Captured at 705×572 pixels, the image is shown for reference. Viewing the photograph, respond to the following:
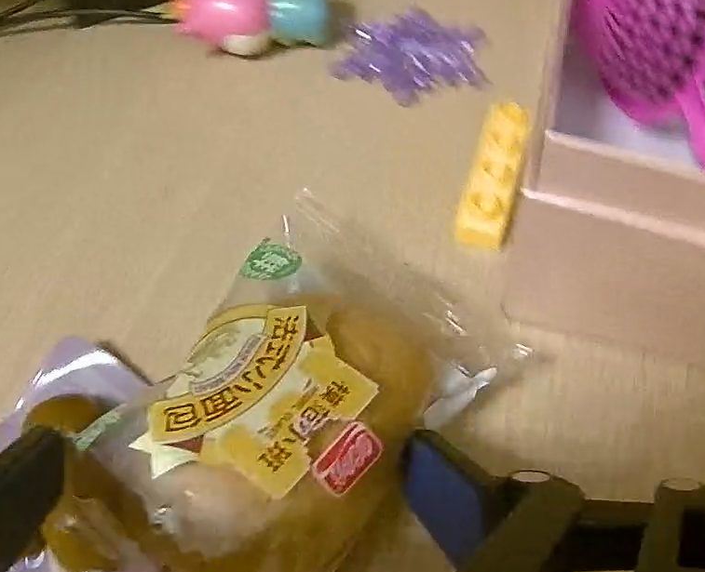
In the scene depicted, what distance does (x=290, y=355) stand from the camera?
131mm

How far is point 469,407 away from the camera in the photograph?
0.196 meters

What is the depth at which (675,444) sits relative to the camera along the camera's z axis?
18.4 cm

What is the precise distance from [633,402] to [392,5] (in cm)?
22.3

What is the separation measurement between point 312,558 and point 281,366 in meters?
0.036

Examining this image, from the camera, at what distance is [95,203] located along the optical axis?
0.256 metres

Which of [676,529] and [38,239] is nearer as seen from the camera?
[676,529]

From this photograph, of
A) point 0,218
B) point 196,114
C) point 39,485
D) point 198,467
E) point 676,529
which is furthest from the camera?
point 196,114

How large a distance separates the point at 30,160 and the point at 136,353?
119 millimetres

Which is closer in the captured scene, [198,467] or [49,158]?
[198,467]

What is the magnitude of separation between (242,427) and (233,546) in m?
0.022

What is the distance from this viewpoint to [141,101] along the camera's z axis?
0.292 meters

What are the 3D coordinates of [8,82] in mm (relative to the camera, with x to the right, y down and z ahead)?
(-169, -103, 313)

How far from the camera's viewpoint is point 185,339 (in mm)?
216

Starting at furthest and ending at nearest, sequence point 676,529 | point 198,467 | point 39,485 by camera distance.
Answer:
point 198,467
point 39,485
point 676,529

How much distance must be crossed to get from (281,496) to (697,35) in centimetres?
20.2

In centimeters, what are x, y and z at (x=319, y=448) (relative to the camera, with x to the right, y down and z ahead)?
(-0.5, 2.9, 12.5)

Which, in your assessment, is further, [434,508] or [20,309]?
[20,309]

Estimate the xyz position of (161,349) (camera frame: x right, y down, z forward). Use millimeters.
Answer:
(-59, 20, 214)

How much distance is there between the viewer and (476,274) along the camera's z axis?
22.4cm

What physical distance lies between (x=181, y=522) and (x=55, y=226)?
0.168 meters

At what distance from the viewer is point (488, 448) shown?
0.188 metres

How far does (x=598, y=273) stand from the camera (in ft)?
0.610
